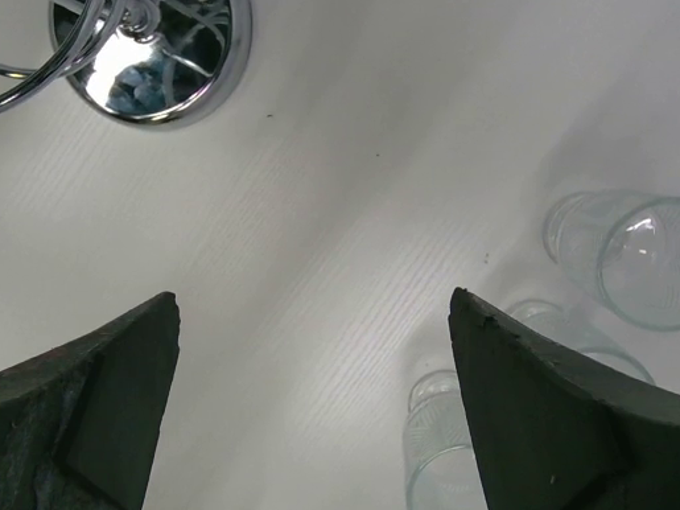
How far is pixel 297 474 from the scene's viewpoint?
1.373 ft

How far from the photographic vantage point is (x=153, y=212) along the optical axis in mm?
390

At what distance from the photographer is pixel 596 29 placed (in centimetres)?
33.9

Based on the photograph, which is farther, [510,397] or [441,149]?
[441,149]

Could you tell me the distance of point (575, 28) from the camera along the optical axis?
1.114 ft

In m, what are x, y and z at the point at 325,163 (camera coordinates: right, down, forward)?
(-0.011, -0.066, 0.372)

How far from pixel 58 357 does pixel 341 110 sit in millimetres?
300

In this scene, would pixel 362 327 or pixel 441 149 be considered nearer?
pixel 441 149

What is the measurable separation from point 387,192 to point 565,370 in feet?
0.94

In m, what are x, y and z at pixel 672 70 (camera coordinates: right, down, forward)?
(0.220, -0.122, 0.339)

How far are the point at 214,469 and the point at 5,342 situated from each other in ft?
0.66

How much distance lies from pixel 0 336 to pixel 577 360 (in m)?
0.46

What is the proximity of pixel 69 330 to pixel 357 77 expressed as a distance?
0.30 meters

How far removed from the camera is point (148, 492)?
0.43 metres

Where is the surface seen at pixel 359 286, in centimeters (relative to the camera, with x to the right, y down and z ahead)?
(1.4, 2.3, 38.5)

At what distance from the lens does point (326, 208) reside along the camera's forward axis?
377mm

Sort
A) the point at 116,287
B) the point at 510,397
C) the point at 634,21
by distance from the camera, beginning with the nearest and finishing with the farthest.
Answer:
the point at 510,397
the point at 634,21
the point at 116,287

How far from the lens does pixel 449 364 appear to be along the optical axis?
15.23 inches

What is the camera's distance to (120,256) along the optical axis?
399 mm

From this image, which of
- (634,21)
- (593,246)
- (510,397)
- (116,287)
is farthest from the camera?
(116,287)

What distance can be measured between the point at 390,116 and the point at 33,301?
31.8cm

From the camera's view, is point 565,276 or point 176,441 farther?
point 176,441

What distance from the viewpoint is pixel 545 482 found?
0.294 ft
